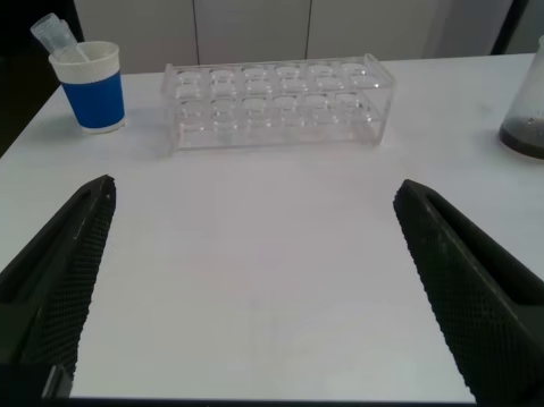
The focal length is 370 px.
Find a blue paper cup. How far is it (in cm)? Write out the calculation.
Pixel: (89, 78)
Edge pixels: (79, 44), (114, 129)
Size in the image = √((114 − 79)² + (129 − 44)²) = 92 px
True size ≈ 10.9 cm
Depth = focal length × true size ÷ size in the image = 370 × 10.9 ÷ 92 = 43.8 cm
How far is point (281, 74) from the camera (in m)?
0.401
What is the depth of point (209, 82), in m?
0.396
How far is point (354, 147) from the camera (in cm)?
40.8
